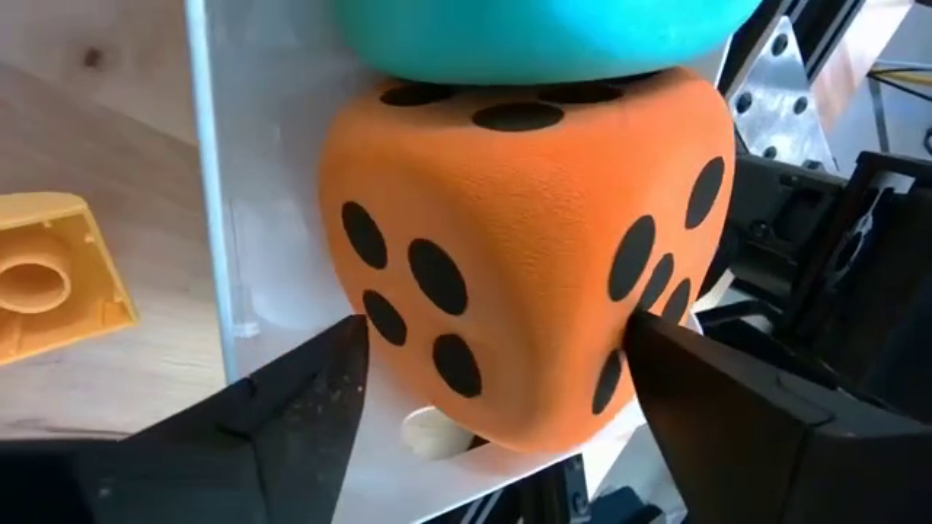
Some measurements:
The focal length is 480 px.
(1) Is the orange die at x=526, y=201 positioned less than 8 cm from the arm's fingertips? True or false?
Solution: True.
